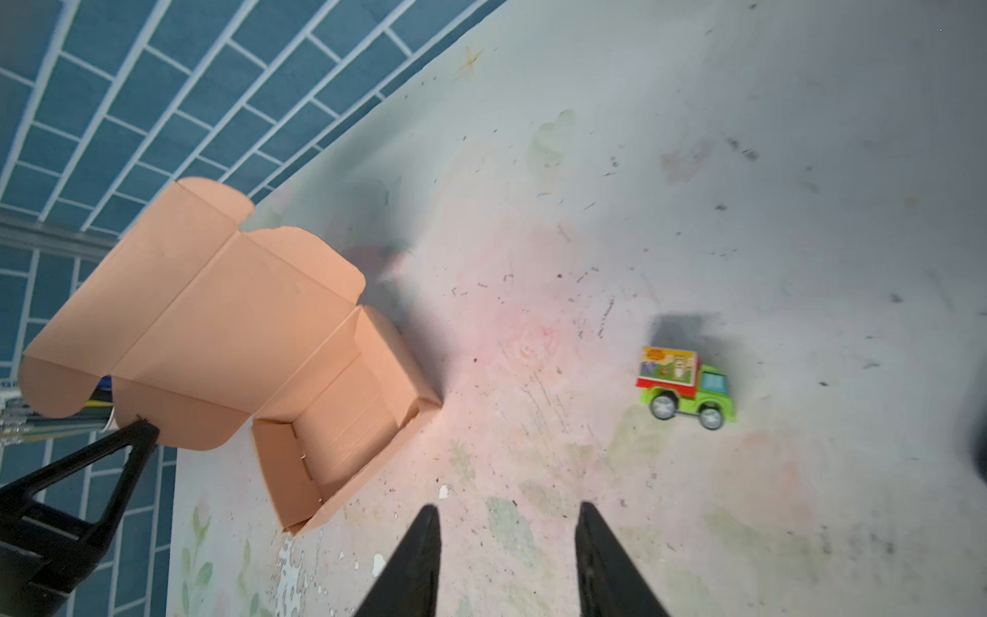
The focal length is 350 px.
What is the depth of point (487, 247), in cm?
30.2
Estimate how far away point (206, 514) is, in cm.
50.1
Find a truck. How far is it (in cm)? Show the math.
Position in the image: (687, 387)
Endpoints: (683, 412), (695, 352)
Apparent size = √((695 - 683)² + (412 - 352)²) = 61 px
Actual size ≈ 3.1 cm
Distance from the camera = focal length · actual size / apparent size = 350 · 3.1 / 61 = 17.8 cm
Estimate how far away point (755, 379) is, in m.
0.194
